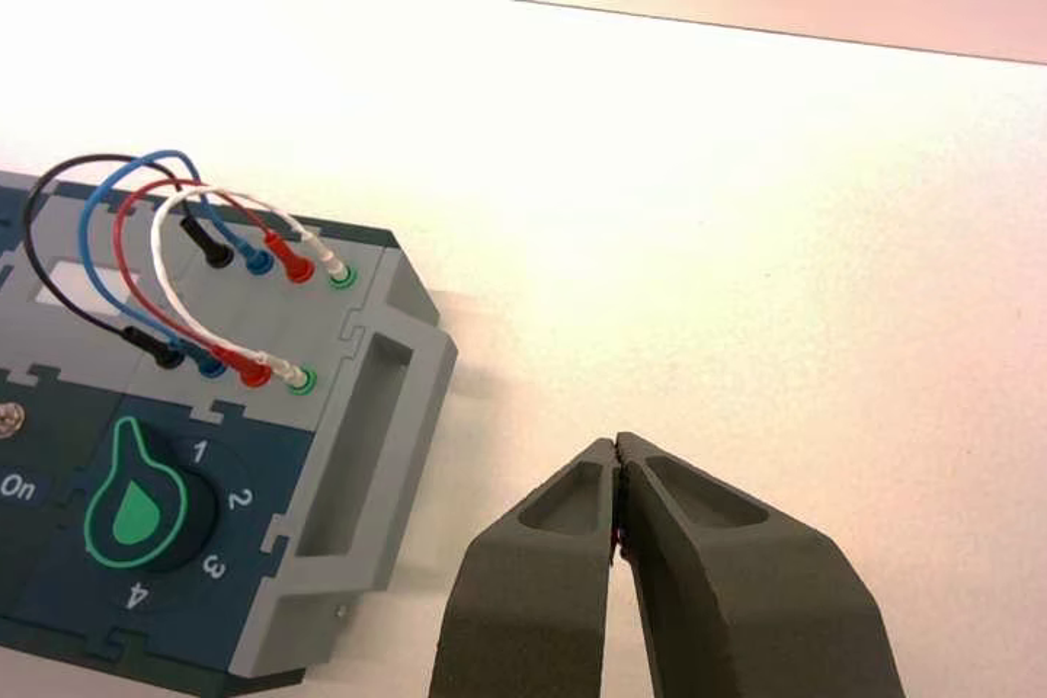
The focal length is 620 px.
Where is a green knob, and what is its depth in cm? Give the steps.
Position in the image: (150, 516)
Edge pixels: (133, 568), (171, 453)
Size in pixels = √((171 − 133)² + (568 − 453)²) = 121 px
Real size ≈ 4.9 cm
Depth = focal length × real size ÷ size in pixels = 620 × 4.9 ÷ 121 = 25.1 cm
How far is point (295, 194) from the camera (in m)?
0.43
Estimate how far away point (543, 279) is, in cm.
40.0
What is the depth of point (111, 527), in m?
0.24
